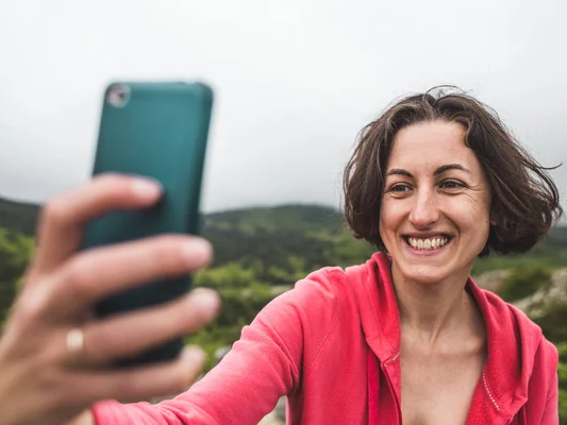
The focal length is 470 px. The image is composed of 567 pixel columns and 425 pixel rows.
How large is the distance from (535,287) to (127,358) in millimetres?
15201

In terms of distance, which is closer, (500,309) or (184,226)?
(184,226)

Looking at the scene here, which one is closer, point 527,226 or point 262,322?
point 262,322

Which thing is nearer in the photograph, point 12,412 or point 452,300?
point 12,412

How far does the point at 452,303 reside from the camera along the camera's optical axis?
3.03 m

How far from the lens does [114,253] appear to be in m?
0.68

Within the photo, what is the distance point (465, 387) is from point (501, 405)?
0.77ft

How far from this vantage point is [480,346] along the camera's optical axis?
301cm

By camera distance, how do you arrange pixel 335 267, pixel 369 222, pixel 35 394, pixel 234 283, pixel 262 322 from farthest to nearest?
pixel 234 283 → pixel 369 222 → pixel 335 267 → pixel 262 322 → pixel 35 394

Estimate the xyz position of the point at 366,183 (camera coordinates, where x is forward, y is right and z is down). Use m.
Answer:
(3.08, 0.54, -0.19)

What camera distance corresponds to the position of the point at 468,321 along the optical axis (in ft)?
10.2

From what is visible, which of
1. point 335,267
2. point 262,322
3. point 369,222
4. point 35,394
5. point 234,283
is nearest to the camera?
point 35,394

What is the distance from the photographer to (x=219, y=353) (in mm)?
11853

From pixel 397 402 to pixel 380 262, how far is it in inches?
34.6

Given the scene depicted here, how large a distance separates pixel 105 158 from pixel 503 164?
2.74 metres

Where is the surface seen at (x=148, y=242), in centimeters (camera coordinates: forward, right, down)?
(71, -20, 5)

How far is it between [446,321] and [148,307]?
2636 millimetres

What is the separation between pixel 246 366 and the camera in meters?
2.06

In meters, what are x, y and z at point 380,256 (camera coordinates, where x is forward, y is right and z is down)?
(3.09, 0.63, 0.29)

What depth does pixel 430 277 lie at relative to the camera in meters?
2.73

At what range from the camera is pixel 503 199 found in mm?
3041

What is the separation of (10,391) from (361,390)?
205cm

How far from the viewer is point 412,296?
292 centimetres
